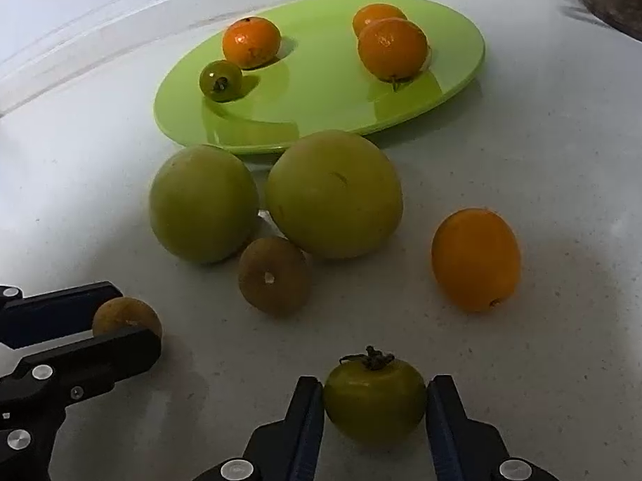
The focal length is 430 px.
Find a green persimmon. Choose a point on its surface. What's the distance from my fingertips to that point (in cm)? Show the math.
Where the fingertips would meet: pixel (378, 389), depth ≈ 12.9 cm
Green persimmon: pixel (376, 406), depth ≈ 11.1 cm
Forward = object depth − fingertip depth = 11.1 − 12.9 = -1.8 cm
Right of the fingertips ≈ -0.1 cm
Down from the fingertips ≈ -0.1 cm
Total distance = √(forward² + right² + down²) = √((-1.8)² + (-0.1)² + (-0.1)²) = 1.8 cm
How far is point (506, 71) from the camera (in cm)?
25.2
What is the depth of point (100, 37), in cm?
35.6
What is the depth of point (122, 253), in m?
0.194
